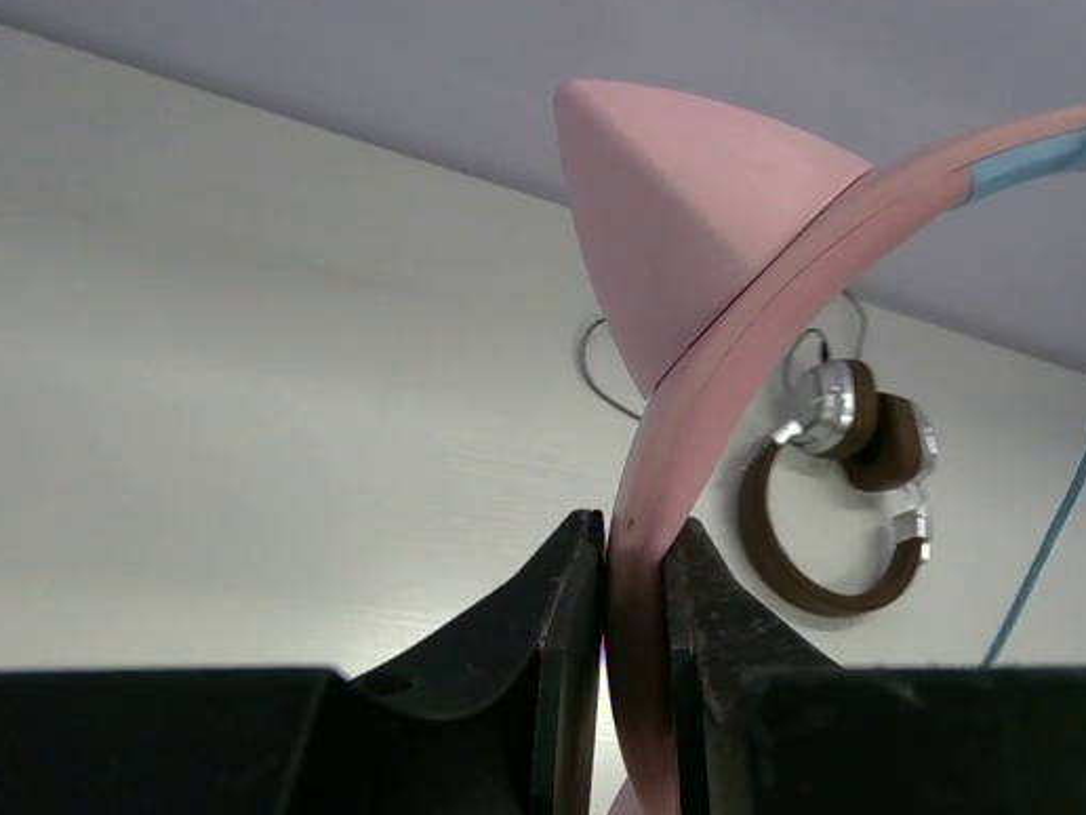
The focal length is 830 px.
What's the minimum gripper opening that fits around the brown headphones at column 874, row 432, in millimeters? 151 millimeters
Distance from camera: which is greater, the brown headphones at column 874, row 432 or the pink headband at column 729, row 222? the brown headphones
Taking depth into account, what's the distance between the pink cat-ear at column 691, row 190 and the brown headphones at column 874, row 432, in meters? 0.542 meters
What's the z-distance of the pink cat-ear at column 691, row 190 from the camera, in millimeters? 118 millimeters
